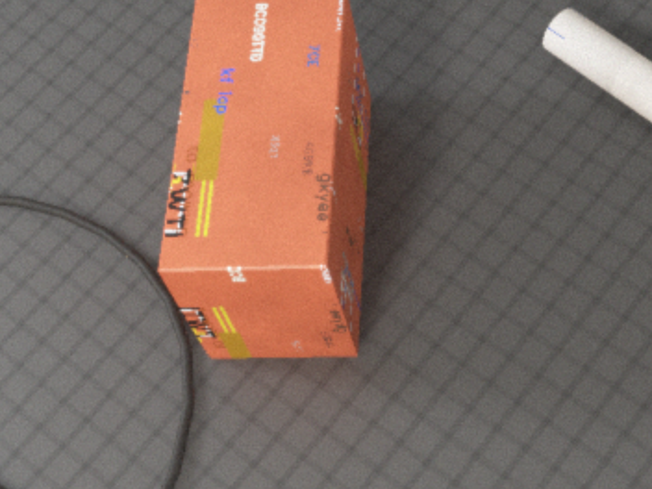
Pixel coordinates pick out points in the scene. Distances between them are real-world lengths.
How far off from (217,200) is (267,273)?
0.035m

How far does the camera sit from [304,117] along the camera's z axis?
482 millimetres

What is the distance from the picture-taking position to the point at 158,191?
572 millimetres

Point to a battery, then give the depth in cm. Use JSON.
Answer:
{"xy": [621, 71], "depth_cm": 54.0}

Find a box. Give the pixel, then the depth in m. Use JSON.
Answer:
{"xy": [271, 176], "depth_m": 0.471}

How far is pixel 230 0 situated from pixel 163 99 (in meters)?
0.094

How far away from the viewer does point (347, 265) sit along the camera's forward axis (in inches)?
19.54

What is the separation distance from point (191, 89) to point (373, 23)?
133mm

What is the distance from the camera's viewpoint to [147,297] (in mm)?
547

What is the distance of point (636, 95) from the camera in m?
0.537

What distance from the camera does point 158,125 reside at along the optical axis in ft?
1.933

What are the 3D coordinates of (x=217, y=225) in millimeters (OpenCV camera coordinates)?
(-39, -7, 465)

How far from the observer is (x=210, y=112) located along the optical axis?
489 millimetres

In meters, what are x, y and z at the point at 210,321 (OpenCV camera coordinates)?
(-0.044, 0.029, 0.496)

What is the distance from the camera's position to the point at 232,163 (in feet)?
1.564

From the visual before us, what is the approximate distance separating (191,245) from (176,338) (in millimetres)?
80
